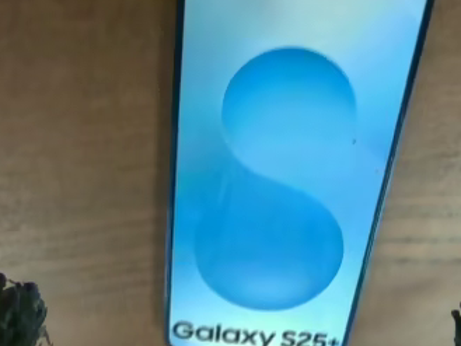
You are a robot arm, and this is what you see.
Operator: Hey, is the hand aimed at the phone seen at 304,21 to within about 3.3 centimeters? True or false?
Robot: False
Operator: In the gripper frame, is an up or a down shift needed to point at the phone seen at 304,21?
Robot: Up
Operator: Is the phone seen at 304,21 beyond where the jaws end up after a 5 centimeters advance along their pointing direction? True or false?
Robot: True
